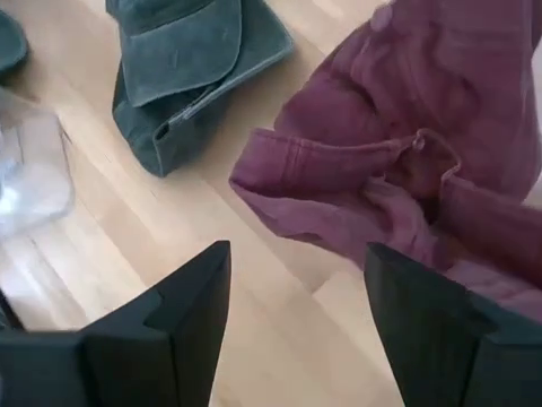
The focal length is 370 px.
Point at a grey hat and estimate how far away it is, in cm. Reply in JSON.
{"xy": [167, 126], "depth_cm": 35.4}
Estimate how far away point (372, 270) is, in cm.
10.7
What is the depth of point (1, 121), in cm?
42.4
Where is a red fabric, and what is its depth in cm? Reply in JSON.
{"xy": [395, 163], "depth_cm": 22.7}
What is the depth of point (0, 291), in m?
0.519
